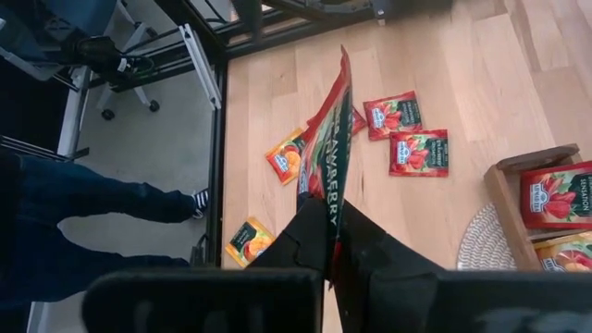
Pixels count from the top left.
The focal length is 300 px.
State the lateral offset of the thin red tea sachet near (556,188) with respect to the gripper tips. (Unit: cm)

right 26.3 centimeters

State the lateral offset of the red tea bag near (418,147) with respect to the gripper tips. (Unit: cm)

right 16.2 centimeters

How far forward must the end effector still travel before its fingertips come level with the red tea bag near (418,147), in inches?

12.0 inches

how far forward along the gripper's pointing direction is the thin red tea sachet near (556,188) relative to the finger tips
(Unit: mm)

188 millimeters

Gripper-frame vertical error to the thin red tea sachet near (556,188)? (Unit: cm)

down 7.7 centimeters

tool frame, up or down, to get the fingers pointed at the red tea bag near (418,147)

down

